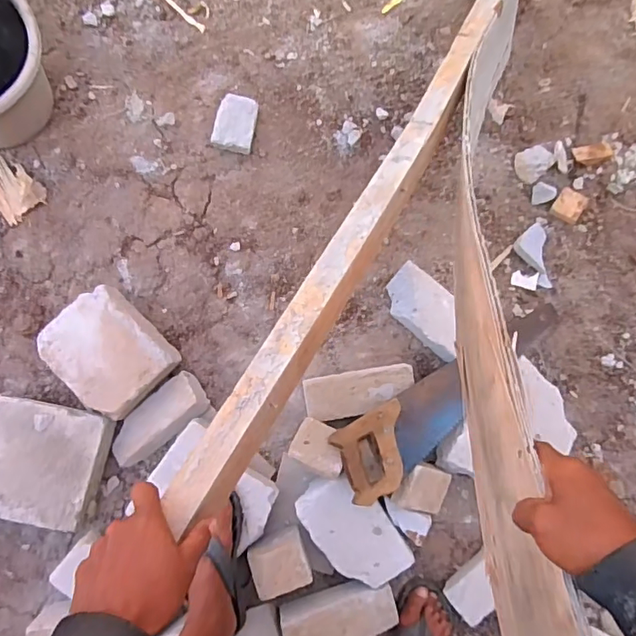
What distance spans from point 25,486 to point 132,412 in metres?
0.205

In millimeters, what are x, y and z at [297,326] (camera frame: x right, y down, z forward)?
(-21, 9, 537)

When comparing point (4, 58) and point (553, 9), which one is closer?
point (4, 58)

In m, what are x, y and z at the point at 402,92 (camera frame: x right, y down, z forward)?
(0.177, -0.476, 1.088)

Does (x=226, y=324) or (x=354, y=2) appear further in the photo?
(x=354, y=2)

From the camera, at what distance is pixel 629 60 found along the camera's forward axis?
1.106m

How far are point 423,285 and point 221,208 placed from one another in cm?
41.7

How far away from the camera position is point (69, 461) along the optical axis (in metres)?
0.874

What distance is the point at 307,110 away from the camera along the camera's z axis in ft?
3.504

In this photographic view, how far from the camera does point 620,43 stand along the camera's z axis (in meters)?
1.105

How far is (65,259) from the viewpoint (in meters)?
0.984

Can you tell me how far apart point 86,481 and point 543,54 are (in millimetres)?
1239

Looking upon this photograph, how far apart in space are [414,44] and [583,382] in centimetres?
78.3

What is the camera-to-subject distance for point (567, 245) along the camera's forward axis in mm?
1065

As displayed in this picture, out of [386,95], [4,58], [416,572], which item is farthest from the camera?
[386,95]

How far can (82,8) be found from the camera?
103.4 cm

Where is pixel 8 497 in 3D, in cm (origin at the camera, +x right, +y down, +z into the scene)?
(-52.3, 30.4, 85.8)

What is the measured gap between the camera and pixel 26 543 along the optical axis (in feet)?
3.032

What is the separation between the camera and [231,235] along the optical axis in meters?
0.999

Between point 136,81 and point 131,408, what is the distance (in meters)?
0.642

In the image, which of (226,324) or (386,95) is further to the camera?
(386,95)

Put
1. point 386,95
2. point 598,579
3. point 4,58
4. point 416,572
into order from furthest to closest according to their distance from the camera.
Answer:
1. point 386,95
2. point 416,572
3. point 4,58
4. point 598,579

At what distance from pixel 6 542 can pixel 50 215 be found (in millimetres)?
609
